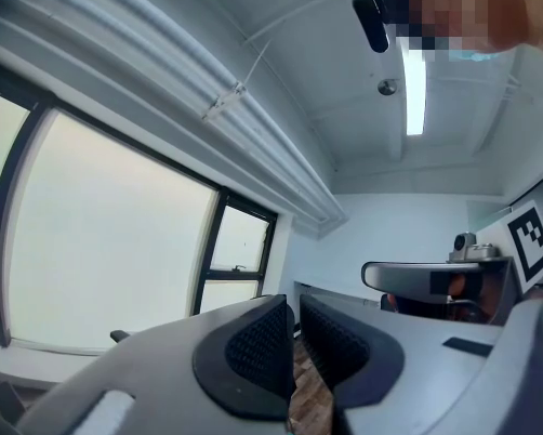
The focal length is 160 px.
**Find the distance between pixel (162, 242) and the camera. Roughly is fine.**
129 cm

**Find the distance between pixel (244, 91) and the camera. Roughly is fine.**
71 cm

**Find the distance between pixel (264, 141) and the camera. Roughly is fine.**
118 cm

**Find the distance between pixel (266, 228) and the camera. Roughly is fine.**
225 cm

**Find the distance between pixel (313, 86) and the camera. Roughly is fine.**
170 cm

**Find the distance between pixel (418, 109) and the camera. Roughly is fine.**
106 cm

